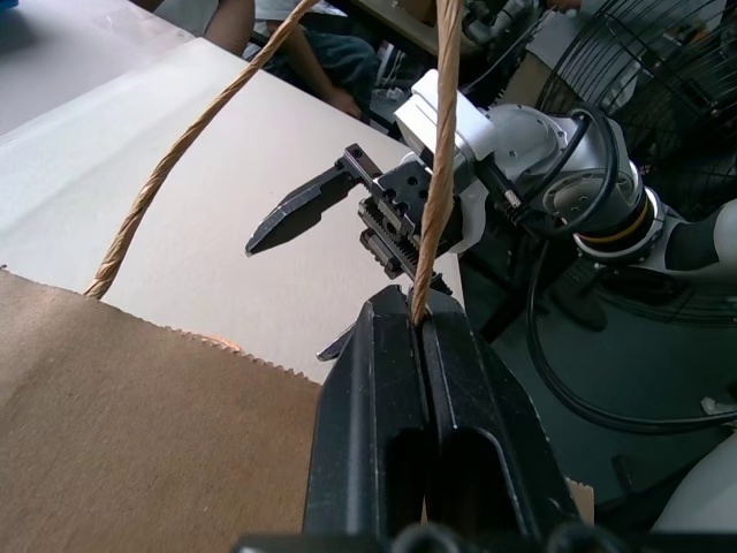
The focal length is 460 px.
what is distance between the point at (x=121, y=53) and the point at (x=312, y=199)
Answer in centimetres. Somewhere around 36.6 centimetres.
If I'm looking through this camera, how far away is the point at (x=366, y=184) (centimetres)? The point at (x=366, y=184) sits about 22.9 centimetres away.
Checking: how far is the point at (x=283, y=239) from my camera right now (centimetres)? The depth is 26.1 centimetres.
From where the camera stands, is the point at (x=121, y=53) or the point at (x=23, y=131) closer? The point at (x=23, y=131), I think.
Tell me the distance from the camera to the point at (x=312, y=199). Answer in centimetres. Close to 23.2 centimetres.
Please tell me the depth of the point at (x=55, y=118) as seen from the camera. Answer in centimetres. About 33.7 centimetres from the camera.
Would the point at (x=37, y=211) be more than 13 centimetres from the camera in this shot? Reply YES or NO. YES
